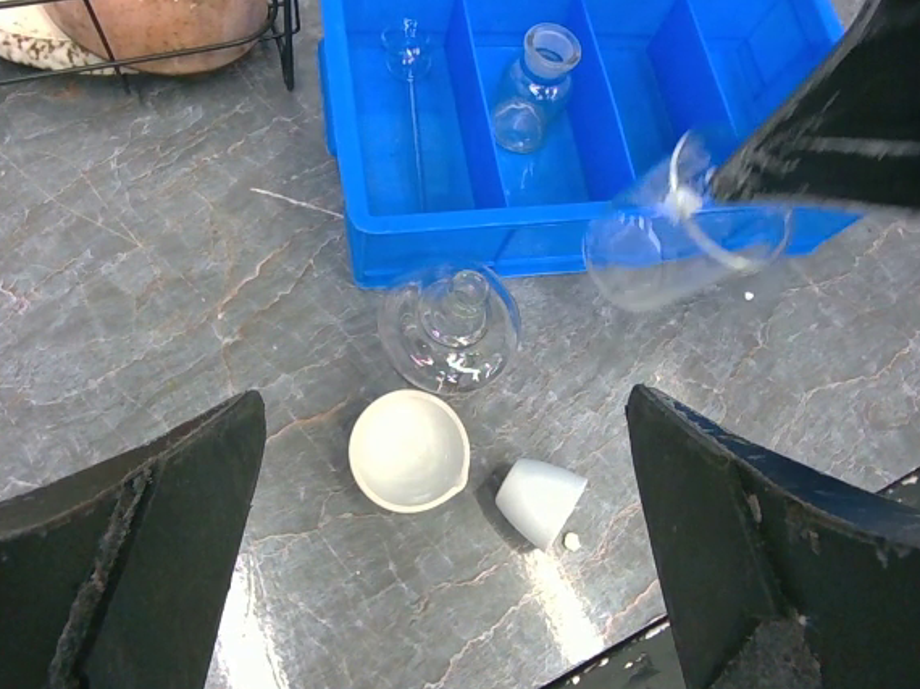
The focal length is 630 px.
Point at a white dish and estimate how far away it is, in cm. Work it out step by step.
Location: (409, 442)
Endpoints: (409, 391), (409, 512)
Span in the image = 512 - 391 = 121 px
Physical span ≈ 6.4 cm
Depth = focal length × physical span / span in the image = 630 × 6.4 / 121 = 33.3 cm
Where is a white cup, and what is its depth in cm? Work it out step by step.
Location: (538, 492)
Endpoints: (502, 483), (568, 517)
Span in the image = √((568 - 502)² + (517 - 483)²) = 74 px
Physical span ≈ 3.8 cm
Depth = focal length × physical span / span in the image = 630 × 3.8 / 74 = 32.4 cm
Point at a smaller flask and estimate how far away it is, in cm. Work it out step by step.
Location: (535, 84)
Endpoints: (505, 148), (565, 27)
Span in the image = √((565 - 505)² + (148 - 27)²) = 135 px
Physical span ≈ 8.6 cm
Depth = focal length × physical span / span in the image = 630 × 8.6 / 135 = 40.1 cm
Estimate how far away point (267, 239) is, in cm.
38.9
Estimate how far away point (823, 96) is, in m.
0.210
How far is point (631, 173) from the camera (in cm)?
37.9
